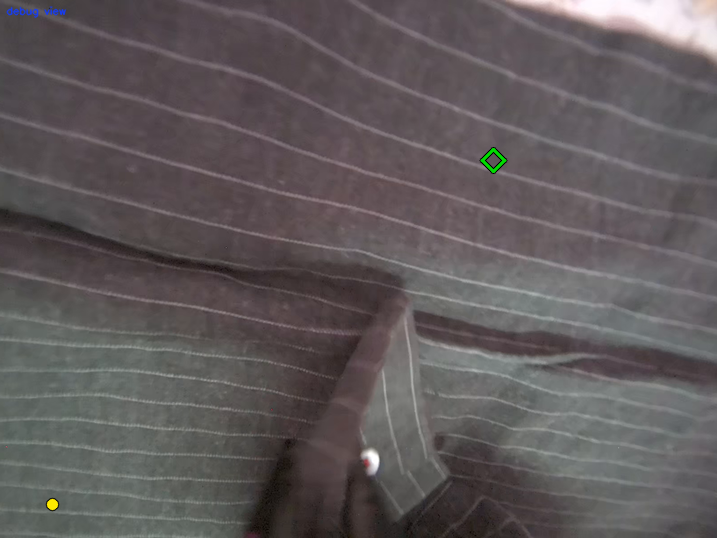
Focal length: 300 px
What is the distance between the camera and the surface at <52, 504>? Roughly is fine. Roughly 10 cm
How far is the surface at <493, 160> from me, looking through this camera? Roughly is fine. Roughly 10 cm
